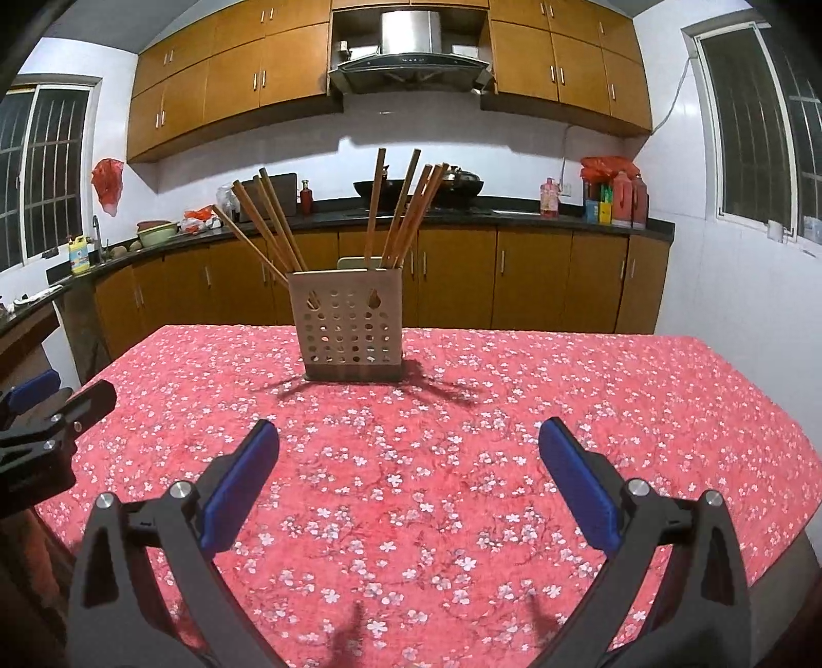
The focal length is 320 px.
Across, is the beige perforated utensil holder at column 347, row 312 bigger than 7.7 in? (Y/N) N
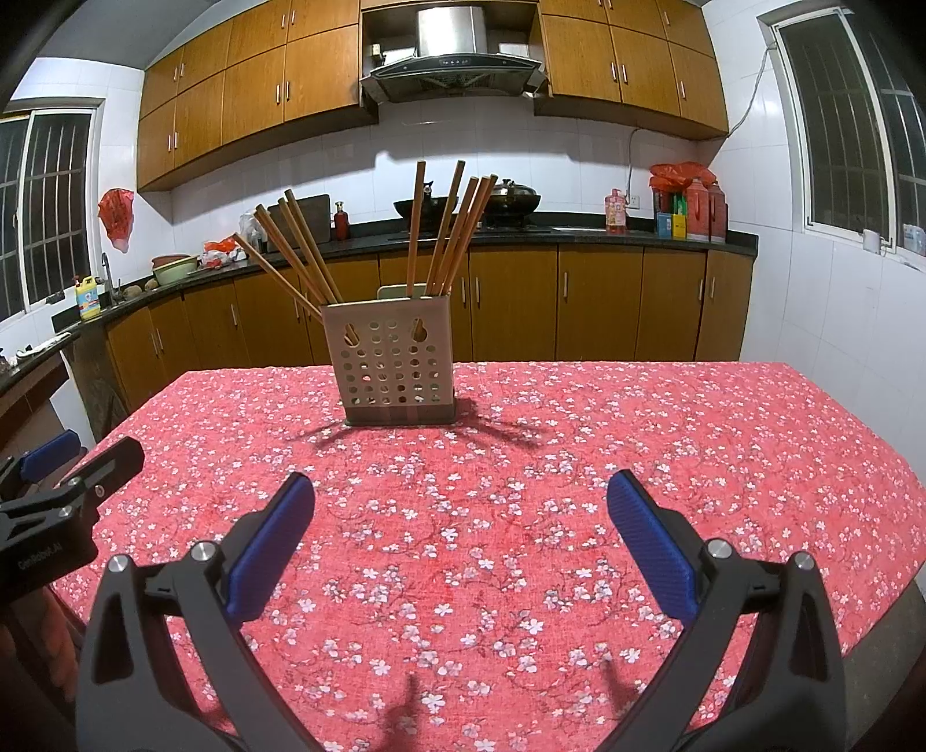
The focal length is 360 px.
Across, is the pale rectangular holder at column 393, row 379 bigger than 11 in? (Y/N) N
